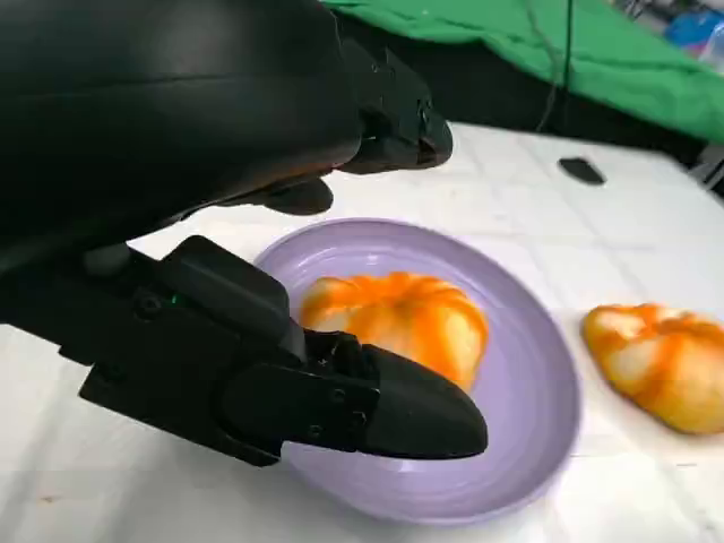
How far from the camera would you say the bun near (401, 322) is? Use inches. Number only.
8.9

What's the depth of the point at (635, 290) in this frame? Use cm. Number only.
37.3

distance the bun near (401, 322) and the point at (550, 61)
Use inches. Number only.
17.4

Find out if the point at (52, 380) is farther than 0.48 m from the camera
Nope.

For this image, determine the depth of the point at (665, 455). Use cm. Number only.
25.8

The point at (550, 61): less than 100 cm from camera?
Yep.

